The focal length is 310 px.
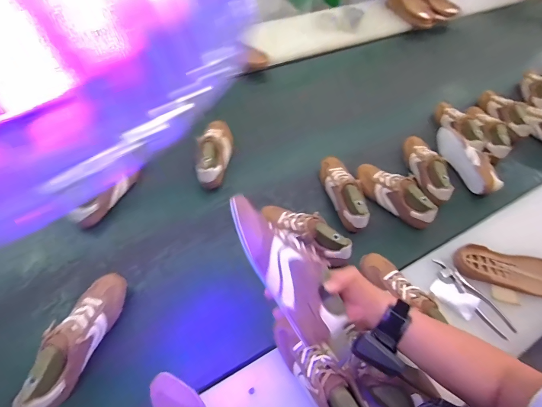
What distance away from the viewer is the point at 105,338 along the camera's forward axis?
629mm

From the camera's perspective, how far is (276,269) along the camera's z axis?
0.418 m

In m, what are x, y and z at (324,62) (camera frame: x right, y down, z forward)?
(0.177, -0.459, 0.999)

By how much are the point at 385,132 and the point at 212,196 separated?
2.010 ft

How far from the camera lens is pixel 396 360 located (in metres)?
0.423

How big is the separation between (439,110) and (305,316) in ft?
3.020

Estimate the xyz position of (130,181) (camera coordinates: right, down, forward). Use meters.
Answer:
(-0.366, -0.059, 0.846)

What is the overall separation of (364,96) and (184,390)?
0.937 metres

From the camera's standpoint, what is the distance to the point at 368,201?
870 mm

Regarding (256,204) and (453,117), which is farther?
(453,117)

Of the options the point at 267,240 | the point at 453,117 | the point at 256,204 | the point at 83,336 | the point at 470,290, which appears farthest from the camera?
the point at 453,117

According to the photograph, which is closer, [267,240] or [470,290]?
[267,240]

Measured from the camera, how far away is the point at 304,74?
1.036 metres

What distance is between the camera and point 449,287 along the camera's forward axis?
25.42 inches

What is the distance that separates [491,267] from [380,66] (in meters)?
0.665

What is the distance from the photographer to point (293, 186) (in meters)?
0.861

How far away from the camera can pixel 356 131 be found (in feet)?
3.492

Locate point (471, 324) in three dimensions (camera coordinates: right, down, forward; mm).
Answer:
(409, 244, 604)

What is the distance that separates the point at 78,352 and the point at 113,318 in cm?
8.0

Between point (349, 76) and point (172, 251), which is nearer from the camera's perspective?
point (172, 251)

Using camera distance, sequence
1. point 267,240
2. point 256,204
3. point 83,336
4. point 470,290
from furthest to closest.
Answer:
point 256,204 > point 470,290 > point 83,336 > point 267,240

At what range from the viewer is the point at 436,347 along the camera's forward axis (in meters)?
0.401

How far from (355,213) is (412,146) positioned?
31.7cm
